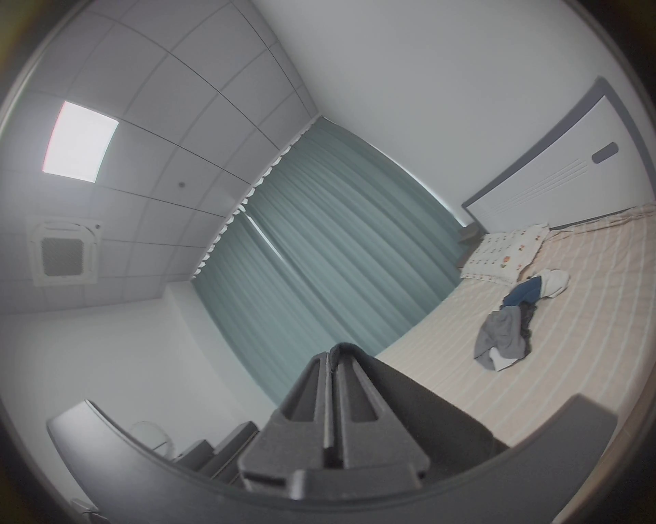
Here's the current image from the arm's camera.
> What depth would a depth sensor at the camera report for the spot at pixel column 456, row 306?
Around 1.04 meters
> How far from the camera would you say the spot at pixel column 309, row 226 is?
Around 2.00 meters
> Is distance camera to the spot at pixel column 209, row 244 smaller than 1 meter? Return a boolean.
False
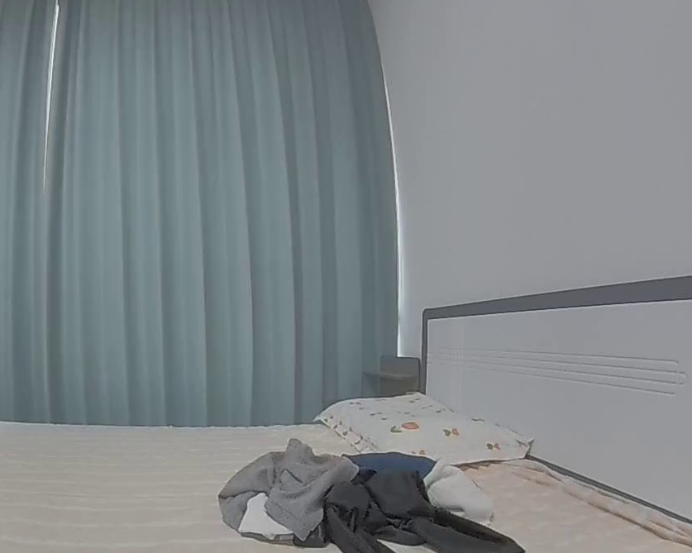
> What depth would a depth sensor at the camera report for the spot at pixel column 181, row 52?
Around 2.02 meters
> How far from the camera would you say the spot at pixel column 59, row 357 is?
Around 1.62 meters
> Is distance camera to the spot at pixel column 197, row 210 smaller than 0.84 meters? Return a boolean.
False
